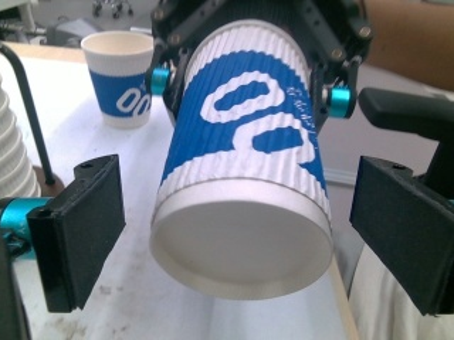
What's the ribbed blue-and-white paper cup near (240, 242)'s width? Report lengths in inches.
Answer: The ribbed blue-and-white paper cup near (240, 242): about 2.1 in.
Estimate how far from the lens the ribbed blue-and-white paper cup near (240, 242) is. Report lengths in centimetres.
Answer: Somewhere near 9.7 cm.
